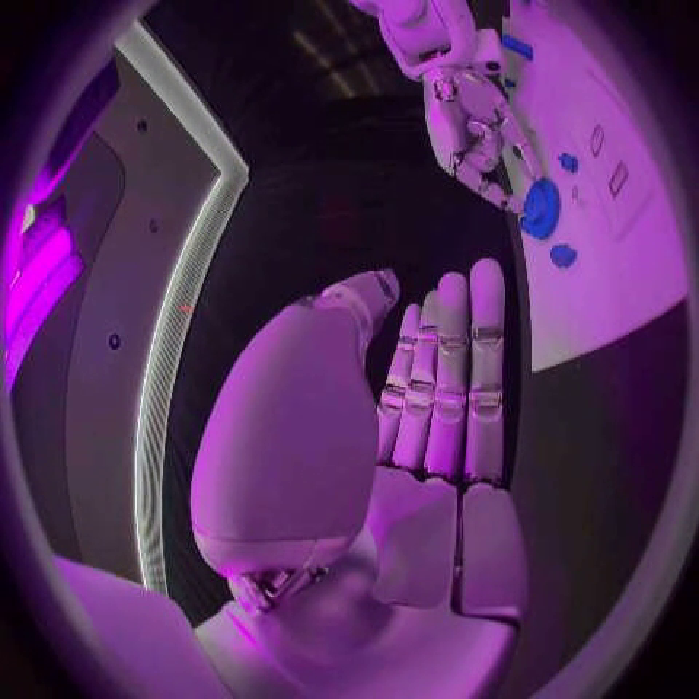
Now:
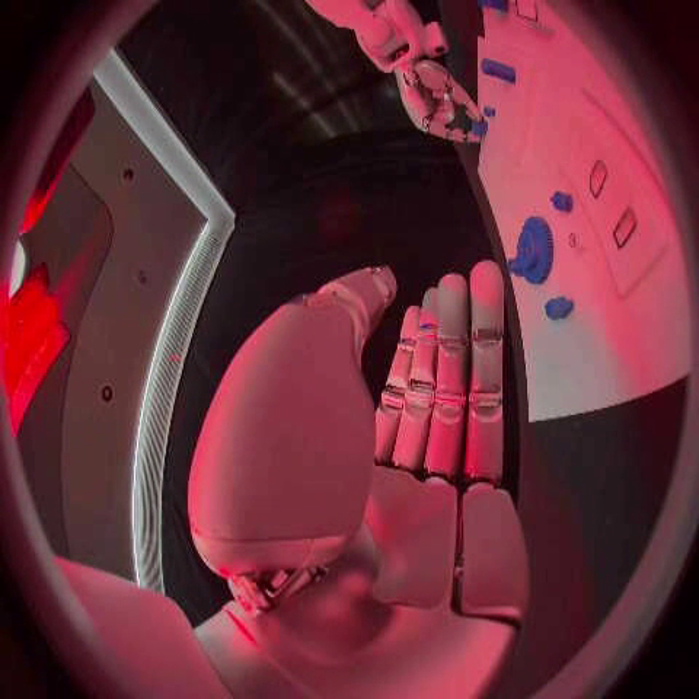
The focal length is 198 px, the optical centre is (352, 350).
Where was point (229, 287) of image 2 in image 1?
[241, 239]
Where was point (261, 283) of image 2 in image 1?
[274, 234]
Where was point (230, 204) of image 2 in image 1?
[244, 158]
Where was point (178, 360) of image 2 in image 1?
[187, 310]
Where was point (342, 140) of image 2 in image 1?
[362, 100]
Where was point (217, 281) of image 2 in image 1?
[229, 233]
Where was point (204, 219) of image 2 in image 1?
[217, 171]
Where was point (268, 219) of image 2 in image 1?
[283, 174]
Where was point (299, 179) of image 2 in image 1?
[315, 137]
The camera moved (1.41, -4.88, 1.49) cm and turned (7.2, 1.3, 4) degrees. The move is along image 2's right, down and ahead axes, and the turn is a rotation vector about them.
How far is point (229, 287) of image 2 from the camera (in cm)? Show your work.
Same point in image 1: (241, 239)
Lens distortion: too large to triangulate
Depth ~ 91.6 cm
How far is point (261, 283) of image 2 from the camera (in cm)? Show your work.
Same point in image 1: (274, 234)
Lens distortion: too large to triangulate
Depth ~ 85.1 cm
